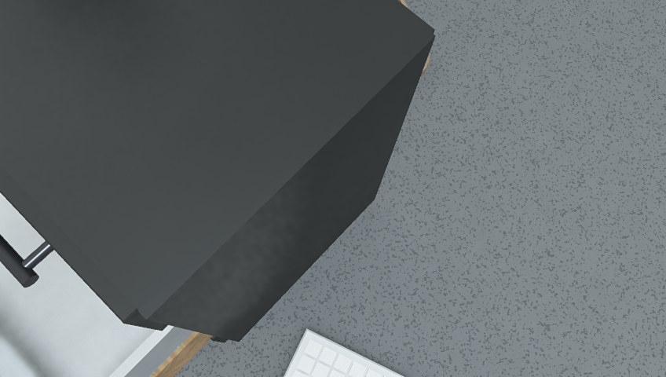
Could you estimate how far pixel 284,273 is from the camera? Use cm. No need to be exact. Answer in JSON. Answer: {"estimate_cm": 56}
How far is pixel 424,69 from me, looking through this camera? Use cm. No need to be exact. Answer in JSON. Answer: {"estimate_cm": 76}
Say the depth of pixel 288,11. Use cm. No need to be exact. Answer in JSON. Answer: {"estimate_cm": 36}
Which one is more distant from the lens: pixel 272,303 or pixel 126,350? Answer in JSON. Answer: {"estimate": "pixel 272,303"}
